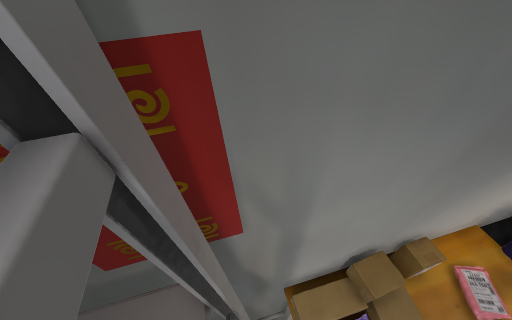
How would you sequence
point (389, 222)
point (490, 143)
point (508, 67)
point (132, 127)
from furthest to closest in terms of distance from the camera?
point (389, 222), point (490, 143), point (508, 67), point (132, 127)

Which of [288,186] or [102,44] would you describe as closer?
[102,44]

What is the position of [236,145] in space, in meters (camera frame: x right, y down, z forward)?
(-0.021, -0.015, 0.215)

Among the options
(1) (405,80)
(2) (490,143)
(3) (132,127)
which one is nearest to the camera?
(3) (132,127)

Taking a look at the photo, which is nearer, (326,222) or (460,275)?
(326,222)

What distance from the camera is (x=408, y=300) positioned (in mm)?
657

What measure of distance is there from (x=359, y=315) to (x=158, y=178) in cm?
91.0

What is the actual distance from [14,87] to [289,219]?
14.32 inches

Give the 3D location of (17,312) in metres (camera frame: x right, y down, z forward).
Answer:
(-0.048, 0.030, 0.040)

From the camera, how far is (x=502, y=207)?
82.0 centimetres

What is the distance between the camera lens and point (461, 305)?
72.5cm

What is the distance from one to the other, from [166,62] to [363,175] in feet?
1.051

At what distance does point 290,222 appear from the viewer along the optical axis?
0.386m

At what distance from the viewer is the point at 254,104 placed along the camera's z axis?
0.186 metres

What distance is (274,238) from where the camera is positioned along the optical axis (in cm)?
42.0

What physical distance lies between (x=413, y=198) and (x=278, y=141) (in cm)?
43.5

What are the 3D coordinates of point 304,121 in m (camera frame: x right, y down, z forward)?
(0.052, -0.041, 0.217)

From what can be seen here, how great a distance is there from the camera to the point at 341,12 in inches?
5.96

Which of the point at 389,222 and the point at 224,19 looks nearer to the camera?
the point at 224,19

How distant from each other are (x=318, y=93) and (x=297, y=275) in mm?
696

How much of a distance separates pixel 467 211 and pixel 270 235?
77.2cm

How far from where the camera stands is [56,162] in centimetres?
6.0

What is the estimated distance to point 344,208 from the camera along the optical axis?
1.336ft
